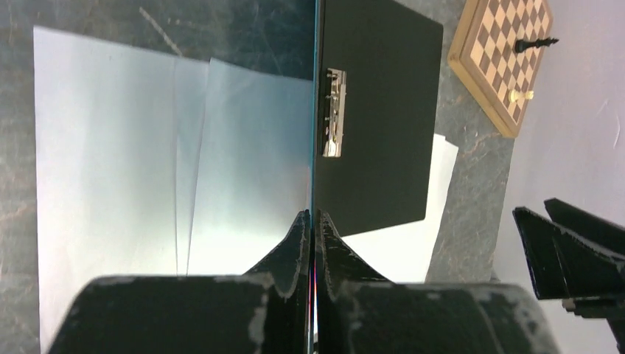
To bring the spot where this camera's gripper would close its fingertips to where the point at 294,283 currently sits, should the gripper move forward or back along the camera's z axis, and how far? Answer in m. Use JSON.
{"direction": "back", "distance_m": 0.080}

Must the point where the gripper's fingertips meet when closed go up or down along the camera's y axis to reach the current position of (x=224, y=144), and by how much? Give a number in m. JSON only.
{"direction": "up", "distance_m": 0.050}

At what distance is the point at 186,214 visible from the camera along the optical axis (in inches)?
11.25

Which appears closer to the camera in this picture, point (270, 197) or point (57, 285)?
point (57, 285)

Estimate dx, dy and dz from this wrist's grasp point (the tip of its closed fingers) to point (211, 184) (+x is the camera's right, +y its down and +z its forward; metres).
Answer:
(-0.097, -0.012, 0.148)

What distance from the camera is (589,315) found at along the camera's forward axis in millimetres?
264

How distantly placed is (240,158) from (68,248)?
15.2 cm

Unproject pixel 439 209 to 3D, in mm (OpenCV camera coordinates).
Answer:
(212, 55, 556)

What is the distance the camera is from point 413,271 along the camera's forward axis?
0.530 metres

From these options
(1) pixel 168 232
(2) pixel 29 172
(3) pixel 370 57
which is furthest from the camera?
(3) pixel 370 57

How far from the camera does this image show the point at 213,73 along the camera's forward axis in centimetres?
28.4

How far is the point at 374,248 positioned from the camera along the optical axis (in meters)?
0.456

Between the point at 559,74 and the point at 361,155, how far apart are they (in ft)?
1.906

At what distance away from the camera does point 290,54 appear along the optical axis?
12.99 inches

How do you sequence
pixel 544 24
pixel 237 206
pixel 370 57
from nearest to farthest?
1. pixel 237 206
2. pixel 370 57
3. pixel 544 24

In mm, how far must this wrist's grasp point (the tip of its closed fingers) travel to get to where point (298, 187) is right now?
210

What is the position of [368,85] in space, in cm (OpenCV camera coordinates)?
(6.4, -11.8, 40.3)

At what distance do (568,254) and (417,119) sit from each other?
0.269 metres

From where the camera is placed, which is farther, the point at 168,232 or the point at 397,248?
the point at 397,248

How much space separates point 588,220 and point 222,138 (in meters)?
0.371

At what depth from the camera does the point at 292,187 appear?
0.354m

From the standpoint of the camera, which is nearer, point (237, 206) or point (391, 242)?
point (237, 206)

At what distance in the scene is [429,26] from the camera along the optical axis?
0.463 metres

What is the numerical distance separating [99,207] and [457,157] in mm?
534

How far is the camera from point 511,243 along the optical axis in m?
0.742

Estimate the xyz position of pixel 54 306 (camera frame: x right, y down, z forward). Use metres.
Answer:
(-0.196, 0.095, 0.236)

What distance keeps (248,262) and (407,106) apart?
30.6cm
